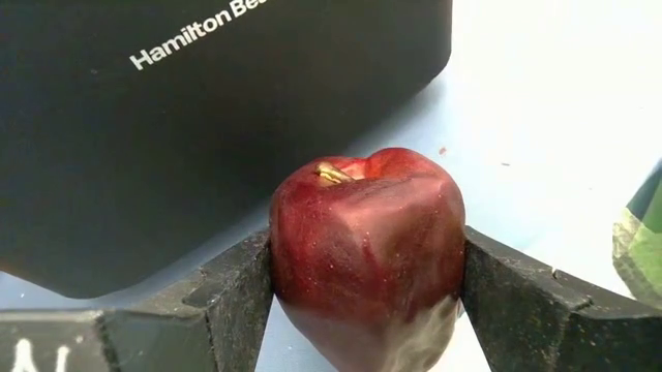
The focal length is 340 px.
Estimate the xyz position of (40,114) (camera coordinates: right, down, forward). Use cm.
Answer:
(-8.8, -2.2, 9.9)

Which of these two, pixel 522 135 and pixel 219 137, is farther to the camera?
pixel 522 135

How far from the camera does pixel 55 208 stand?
0.117 meters

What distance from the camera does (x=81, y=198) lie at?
0.393 ft

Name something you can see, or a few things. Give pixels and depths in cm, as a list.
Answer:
- fruit (364, 248): 8.0 cm
- toaster (186, 114): 12.5 cm

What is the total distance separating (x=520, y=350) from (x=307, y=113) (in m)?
0.125

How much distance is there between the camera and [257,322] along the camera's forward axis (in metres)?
0.086

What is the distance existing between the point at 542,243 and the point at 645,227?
0.035 m

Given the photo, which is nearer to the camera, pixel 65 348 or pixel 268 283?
pixel 65 348

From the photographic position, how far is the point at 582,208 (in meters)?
0.152

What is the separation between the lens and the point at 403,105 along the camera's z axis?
0.711 feet

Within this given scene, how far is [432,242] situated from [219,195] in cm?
10.7

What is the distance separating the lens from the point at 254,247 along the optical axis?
0.089 meters

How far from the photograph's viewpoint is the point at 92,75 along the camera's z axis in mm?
101

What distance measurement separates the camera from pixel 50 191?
0.113m

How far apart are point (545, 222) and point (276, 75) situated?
0.137 meters

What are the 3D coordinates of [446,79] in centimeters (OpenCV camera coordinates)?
(7.5, -7.4, 22.3)

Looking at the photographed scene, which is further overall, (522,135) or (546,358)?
(522,135)
